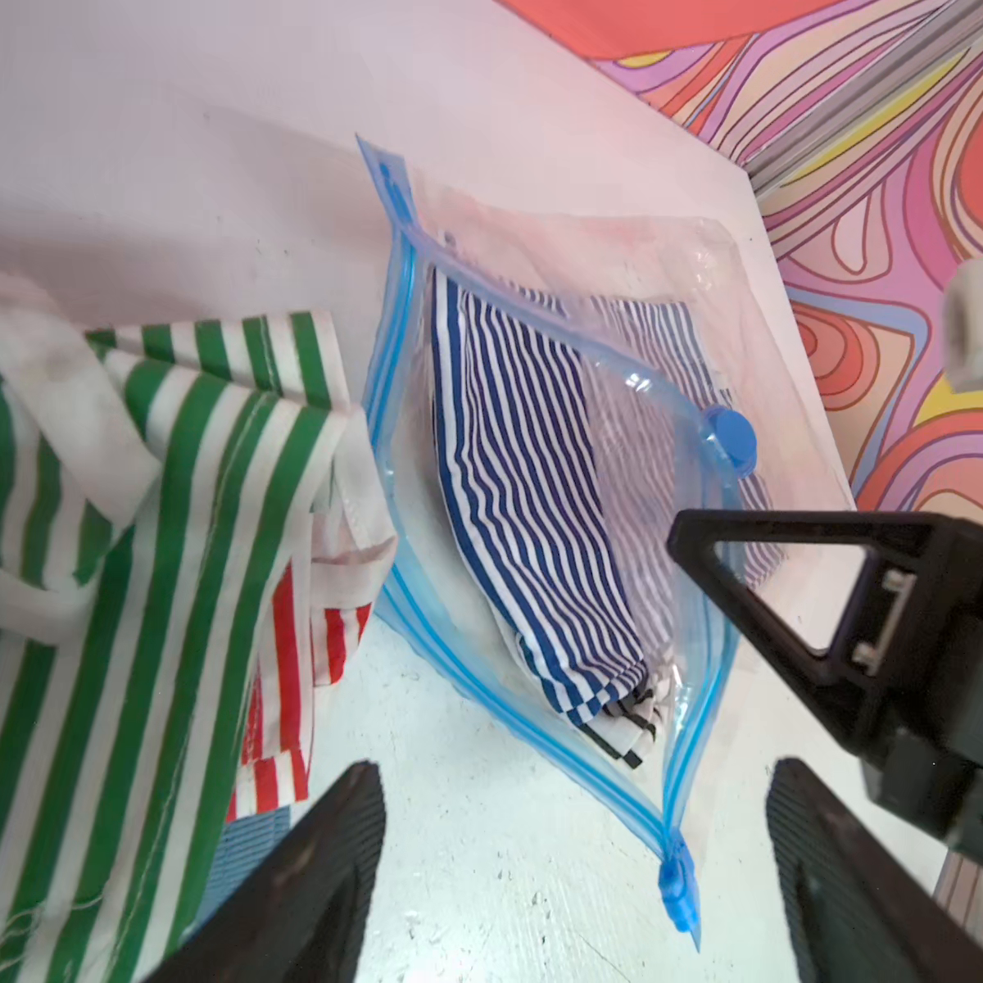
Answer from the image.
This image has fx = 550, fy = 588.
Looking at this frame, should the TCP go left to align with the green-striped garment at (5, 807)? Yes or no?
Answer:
yes
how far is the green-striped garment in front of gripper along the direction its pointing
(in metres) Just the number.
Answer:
0.005
